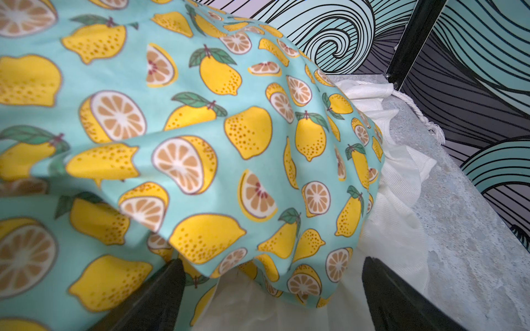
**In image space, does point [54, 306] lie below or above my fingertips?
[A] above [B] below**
B

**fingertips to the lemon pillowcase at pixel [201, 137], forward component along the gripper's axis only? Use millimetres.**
7 mm

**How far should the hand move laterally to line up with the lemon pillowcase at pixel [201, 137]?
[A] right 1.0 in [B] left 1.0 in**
B

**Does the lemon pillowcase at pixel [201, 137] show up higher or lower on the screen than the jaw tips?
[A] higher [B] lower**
A

